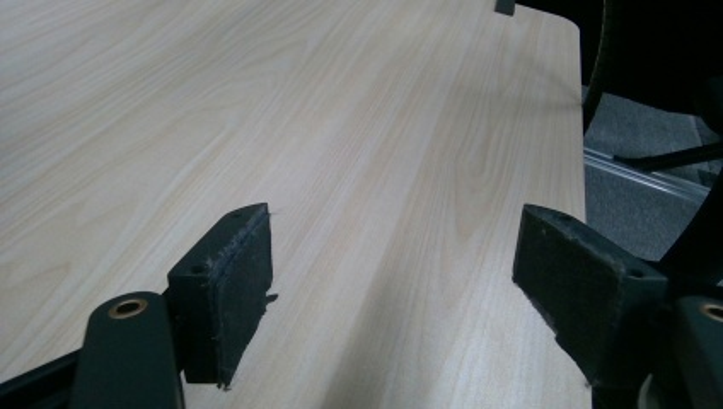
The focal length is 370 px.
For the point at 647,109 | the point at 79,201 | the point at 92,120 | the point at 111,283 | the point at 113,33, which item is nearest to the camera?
the point at 111,283

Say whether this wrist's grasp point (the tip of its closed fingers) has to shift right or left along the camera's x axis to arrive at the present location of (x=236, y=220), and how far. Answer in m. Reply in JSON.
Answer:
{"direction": "left", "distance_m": 0.039}

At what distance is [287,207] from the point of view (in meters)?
0.203

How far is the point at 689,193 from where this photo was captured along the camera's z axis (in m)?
1.338

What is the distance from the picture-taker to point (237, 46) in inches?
11.68

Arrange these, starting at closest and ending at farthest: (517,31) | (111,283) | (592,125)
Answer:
(111,283) → (517,31) → (592,125)

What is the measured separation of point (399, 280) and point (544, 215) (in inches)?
4.01

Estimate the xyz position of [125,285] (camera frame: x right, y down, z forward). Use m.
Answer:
(-0.106, 0.036, 0.164)

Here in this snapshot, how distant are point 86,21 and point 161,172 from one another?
188mm

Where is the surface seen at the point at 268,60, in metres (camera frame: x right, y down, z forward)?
(-0.073, -0.113, 0.290)

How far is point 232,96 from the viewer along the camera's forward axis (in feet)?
0.844

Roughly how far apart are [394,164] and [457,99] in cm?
9.6

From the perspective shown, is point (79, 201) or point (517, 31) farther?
point (517, 31)

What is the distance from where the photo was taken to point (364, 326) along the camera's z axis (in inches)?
6.55

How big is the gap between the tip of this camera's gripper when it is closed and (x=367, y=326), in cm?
7.1

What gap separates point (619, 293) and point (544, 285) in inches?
0.90

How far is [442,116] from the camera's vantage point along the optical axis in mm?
273

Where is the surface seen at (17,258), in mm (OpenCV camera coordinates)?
(-155, 24, 166)

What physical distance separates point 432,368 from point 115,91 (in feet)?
0.848

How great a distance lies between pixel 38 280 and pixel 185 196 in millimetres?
71

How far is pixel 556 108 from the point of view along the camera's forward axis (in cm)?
30.1

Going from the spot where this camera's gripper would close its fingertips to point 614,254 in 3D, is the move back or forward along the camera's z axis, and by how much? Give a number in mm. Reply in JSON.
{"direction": "back", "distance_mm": 42}

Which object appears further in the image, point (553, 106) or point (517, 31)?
point (517, 31)

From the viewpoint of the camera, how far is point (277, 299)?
0.169 meters

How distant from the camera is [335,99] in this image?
0.269 metres

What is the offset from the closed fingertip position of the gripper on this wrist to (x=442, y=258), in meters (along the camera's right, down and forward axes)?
(0.033, 0.021, 0.081)

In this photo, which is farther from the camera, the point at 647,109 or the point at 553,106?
the point at 647,109
